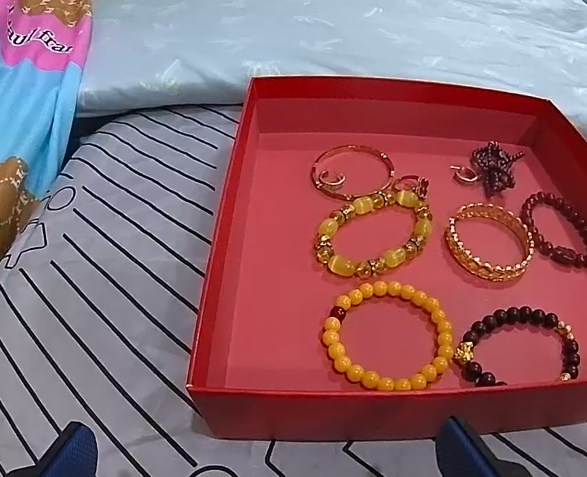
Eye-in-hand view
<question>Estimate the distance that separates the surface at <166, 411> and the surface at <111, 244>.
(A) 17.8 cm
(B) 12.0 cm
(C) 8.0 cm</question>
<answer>B</answer>
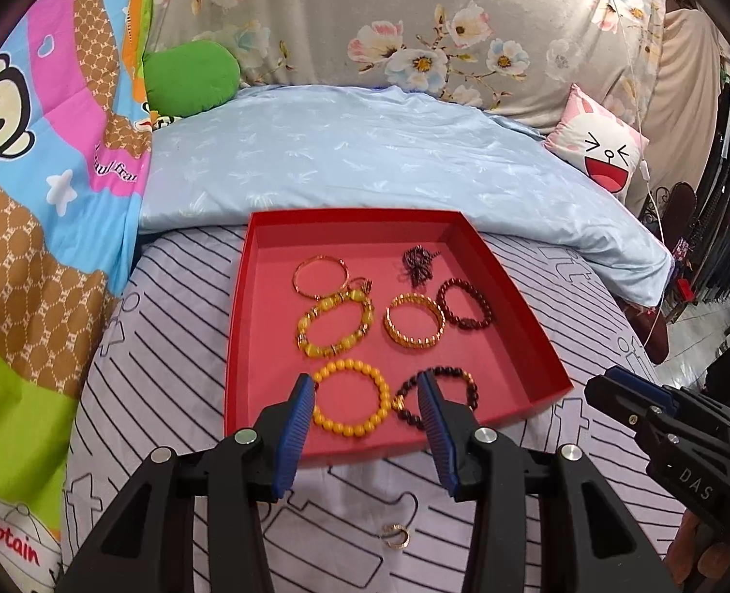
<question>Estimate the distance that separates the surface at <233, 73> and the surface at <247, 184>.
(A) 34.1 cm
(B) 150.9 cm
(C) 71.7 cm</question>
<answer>C</answer>
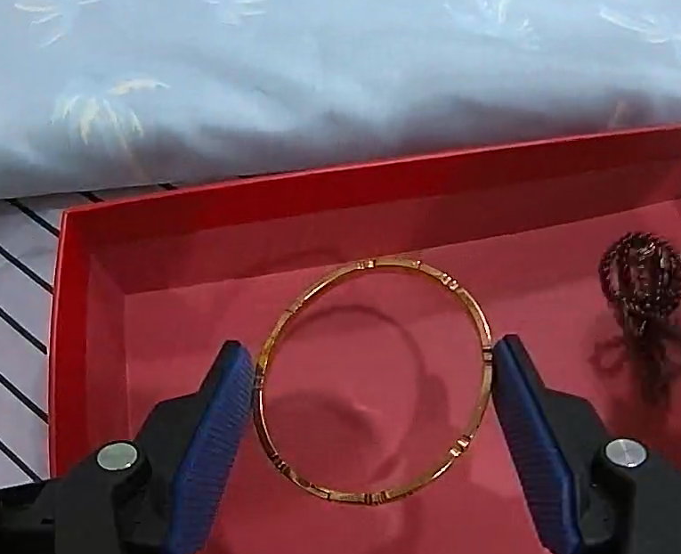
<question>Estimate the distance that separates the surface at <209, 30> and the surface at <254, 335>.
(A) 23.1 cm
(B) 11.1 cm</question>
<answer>B</answer>
